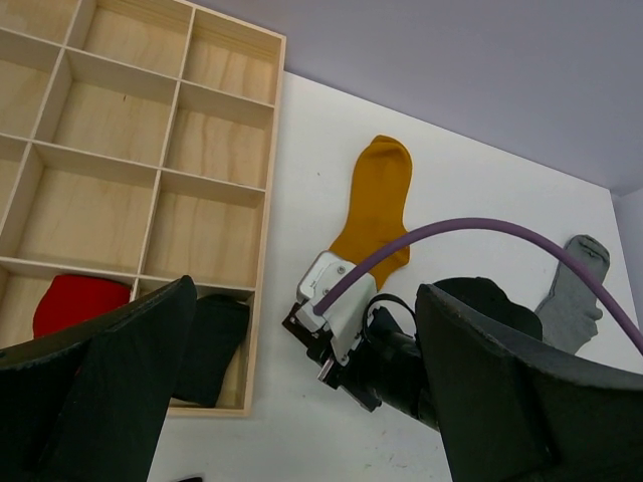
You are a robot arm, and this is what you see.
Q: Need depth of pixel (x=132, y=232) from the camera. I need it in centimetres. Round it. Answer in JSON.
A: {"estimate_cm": 40}
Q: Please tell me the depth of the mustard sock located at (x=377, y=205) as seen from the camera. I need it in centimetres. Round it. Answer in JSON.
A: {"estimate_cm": 52}
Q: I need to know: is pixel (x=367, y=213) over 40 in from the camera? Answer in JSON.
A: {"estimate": false}
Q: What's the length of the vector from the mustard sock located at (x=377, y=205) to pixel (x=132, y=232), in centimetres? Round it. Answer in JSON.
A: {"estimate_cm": 30}
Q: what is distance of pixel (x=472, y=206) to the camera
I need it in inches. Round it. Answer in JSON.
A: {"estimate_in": 24}
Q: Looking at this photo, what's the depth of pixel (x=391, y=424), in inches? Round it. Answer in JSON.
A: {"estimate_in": 18}
